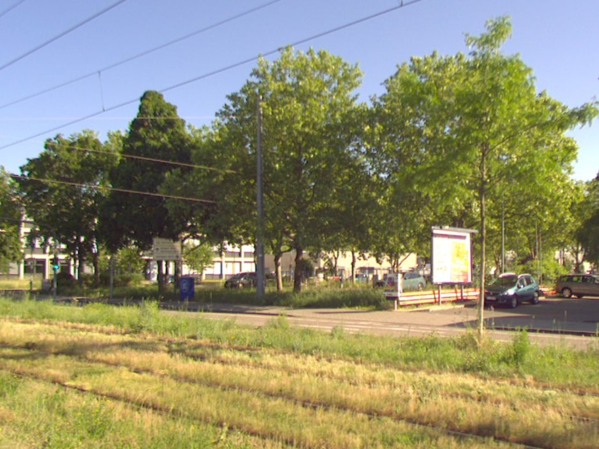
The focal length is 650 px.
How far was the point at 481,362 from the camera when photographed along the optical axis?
11.5 meters

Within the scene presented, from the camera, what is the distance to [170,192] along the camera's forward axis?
39563 mm

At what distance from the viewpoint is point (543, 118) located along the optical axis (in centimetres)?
1185

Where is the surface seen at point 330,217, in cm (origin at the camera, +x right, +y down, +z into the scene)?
(194, -41, 4033)

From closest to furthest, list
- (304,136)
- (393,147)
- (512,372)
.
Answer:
1. (512,372)
2. (393,147)
3. (304,136)

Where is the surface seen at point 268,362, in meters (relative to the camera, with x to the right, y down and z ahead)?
(-0.57, 2.46, 11.99)

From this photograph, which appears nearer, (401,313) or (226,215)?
(401,313)

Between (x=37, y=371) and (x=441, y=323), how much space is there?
18.4 meters

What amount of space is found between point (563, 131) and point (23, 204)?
5722cm

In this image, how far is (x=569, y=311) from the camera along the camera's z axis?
32.0 meters

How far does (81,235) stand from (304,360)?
43.6 meters

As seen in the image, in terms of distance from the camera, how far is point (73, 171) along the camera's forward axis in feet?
175

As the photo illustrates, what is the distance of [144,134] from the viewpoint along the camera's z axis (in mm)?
45584

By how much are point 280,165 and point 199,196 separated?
6.20m

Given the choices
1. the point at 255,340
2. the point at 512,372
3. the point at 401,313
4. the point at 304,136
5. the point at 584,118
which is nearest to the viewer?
the point at 512,372

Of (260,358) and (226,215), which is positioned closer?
(260,358)

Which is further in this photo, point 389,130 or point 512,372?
point 389,130

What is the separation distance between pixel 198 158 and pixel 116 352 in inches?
1051

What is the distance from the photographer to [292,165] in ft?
125

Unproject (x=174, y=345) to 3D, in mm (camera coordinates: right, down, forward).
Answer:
(-3024, 2865, 16051)

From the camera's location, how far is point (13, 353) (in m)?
14.5

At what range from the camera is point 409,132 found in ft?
117

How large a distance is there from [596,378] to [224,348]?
8255 millimetres
